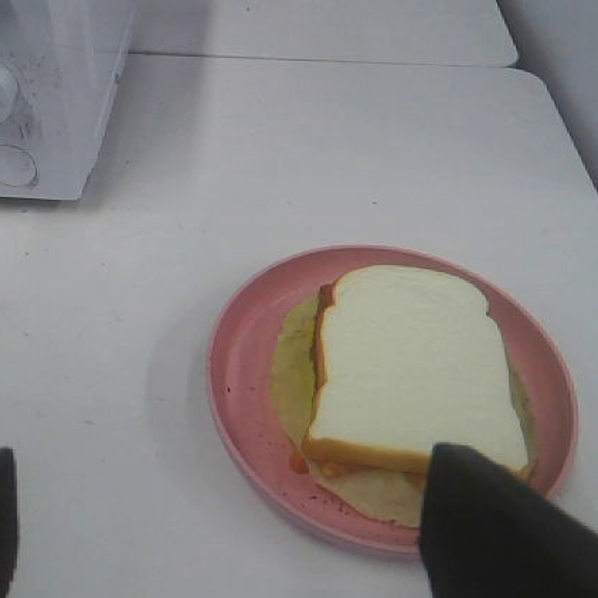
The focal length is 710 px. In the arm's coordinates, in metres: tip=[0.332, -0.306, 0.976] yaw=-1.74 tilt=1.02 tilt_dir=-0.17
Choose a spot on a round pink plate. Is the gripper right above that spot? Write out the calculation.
Round pink plate: pixel (243, 370)
Going straight down, the gripper lands: below the picture
Offset right in the picture ≈ 0.023 m
Offset up in the picture ≈ 0.186 m
Picture right, in the arm's axes = (cos(yaw), sin(yaw)) = (cos(-1.74), sin(-1.74)) = (-0.168, -0.986)
Picture up, in the arm's axes = (-sin(yaw), cos(yaw)) = (0.986, -0.168)
Move = offset right × picture right + offset up × picture up = 0.023 × (-0.168, -0.986) + 0.186 × (0.986, -0.168) = (0.180, -0.054) m
New position = tip + move = (0.332, -0.306) + (0.180, -0.054) = (0.512, -0.360) m
Distance to move = √(0.180² + (-0.054)²) = 0.188 m
Lined up (within 0.02 m)? 0.188 ≥ 0.02, so no
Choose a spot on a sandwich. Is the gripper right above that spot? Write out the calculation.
Sandwich: pixel (408, 370)
Going straight down, the gripper lands: below the picture
Offset right in the picture ≈ 0.108 m
Offset up in the picture ≈ 0.156 m
Picture right, in the arm's axes = (cos(yaw), sin(yaw)) = (cos(-1.74), sin(-1.74)) = (-0.168, -0.986)
Picture up, in the arm's axes = (-sin(yaw), cos(yaw)) = (0.986, -0.168)
Move = offset right × picture right + offset up × picture up = 0.108 × (-0.168, -0.986) + 0.156 × (0.986, -0.168) = (0.136, -0.133) m
New position = tip + move = (0.332, -0.306) + (0.136, -0.133) = (0.468, -0.439) m
Distance to move = √(0.136² + (-0.133)²) = 0.190 m
Lined up (within 0.02 m)? 0.190 ≥ 0.02, so no
